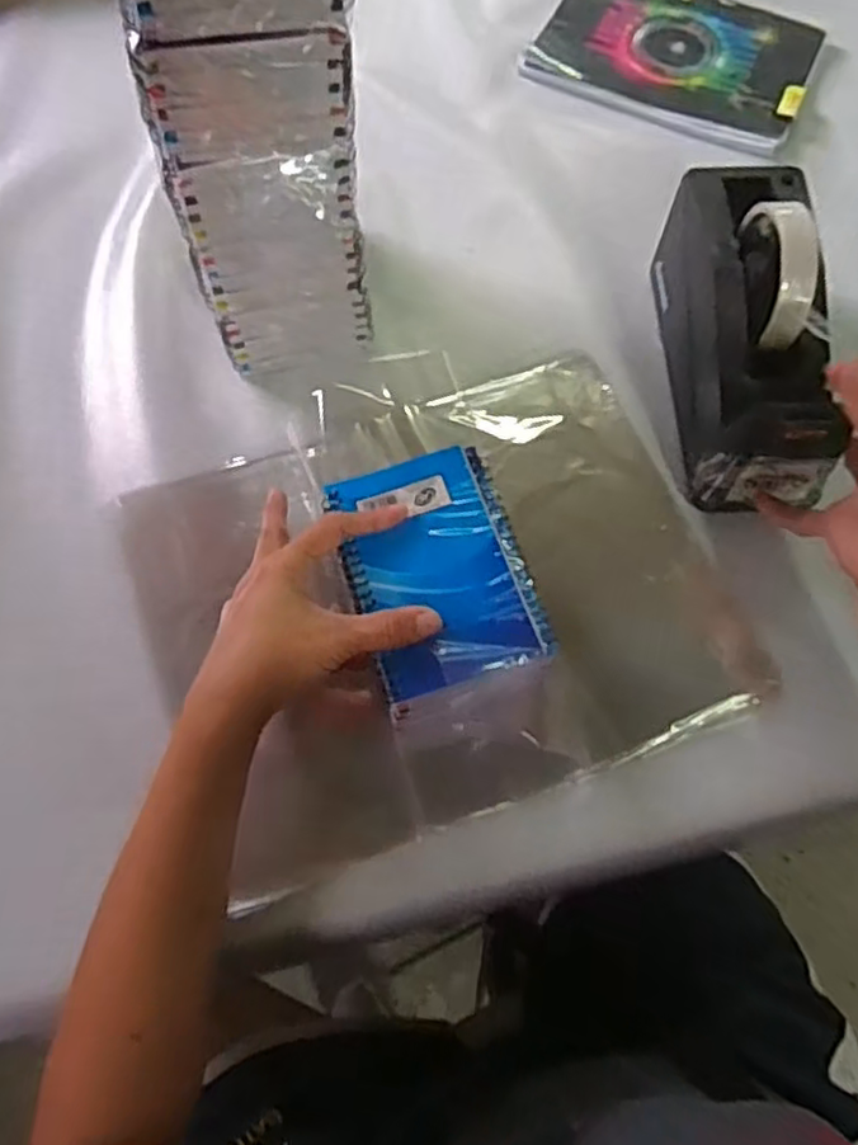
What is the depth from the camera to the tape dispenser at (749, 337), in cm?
50.3
